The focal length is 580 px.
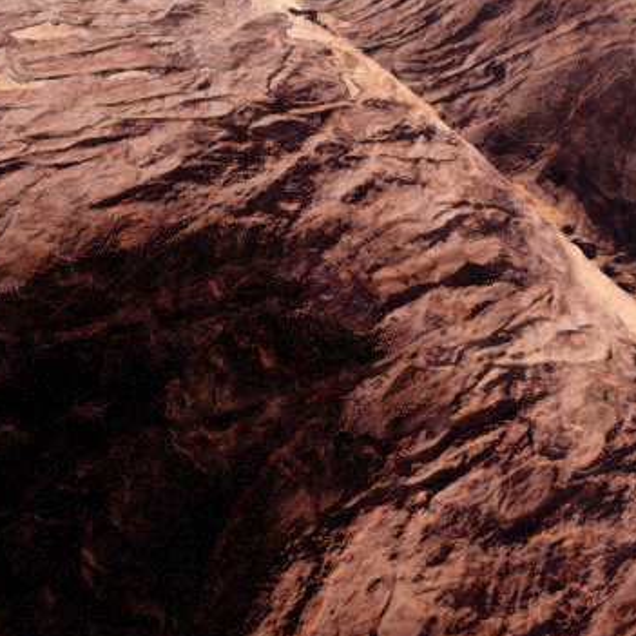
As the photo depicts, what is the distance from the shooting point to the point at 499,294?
3.98 m

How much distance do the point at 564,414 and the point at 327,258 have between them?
1.63 m

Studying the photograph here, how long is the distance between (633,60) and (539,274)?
17.2 ft

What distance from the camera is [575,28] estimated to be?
803cm

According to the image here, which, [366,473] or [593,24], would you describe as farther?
[593,24]

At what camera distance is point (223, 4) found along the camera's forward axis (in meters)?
5.29

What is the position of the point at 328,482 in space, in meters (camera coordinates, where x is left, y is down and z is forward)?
(-0.03, 0.92, 3.49)

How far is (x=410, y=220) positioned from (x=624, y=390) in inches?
63.9

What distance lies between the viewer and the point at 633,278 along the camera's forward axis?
7084 millimetres

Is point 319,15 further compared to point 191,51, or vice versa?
point 319,15

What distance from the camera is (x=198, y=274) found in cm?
358

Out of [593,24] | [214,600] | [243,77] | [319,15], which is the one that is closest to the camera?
[214,600]

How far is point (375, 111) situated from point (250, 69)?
3.56 feet

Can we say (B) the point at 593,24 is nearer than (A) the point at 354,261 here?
No

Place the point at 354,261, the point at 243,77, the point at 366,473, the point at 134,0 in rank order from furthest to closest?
the point at 134,0, the point at 243,77, the point at 354,261, the point at 366,473

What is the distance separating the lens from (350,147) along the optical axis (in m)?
4.29

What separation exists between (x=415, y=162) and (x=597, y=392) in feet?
6.48

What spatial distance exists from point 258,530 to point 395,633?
85 centimetres

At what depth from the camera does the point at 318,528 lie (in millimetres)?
3412

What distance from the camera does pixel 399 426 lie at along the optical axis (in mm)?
3585

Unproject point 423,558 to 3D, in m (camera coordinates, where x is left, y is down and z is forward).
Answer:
(-0.52, 1.25, 3.33)

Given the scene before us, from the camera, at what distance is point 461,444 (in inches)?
140

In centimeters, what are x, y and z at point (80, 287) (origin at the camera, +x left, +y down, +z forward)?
(145, -19, 335)
